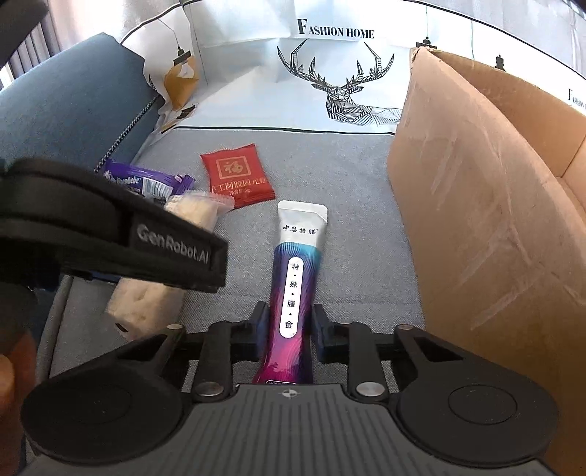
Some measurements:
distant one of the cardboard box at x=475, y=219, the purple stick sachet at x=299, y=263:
The purple stick sachet
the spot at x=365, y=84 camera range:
36.5 cm
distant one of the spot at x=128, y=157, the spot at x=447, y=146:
The spot at x=128, y=157
